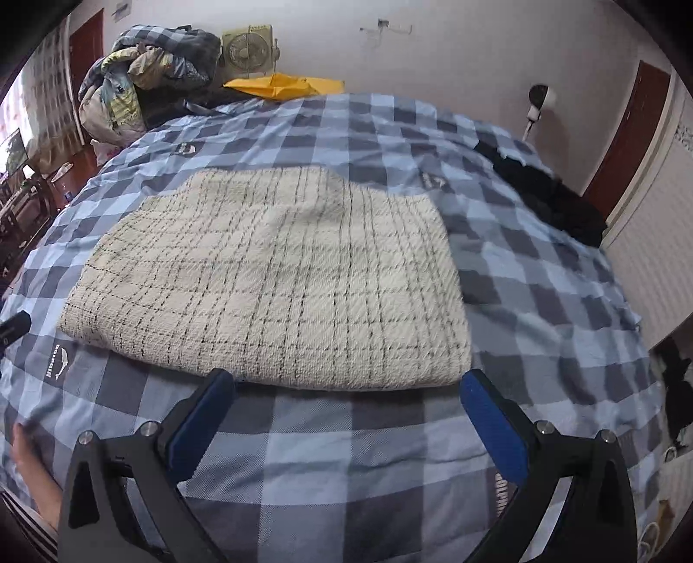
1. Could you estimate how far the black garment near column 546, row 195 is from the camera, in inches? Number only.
19.8
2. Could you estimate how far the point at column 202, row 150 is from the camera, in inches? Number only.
20.1
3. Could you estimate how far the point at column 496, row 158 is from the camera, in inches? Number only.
24.3
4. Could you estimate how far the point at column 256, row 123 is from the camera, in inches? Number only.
23.4
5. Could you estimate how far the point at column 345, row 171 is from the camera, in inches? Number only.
18.6
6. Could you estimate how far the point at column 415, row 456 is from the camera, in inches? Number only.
8.5
